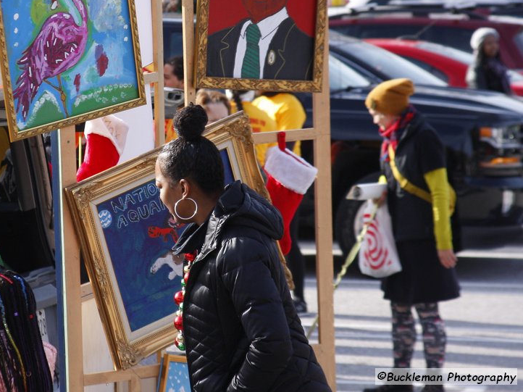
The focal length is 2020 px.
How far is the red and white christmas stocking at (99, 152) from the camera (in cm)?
896.9
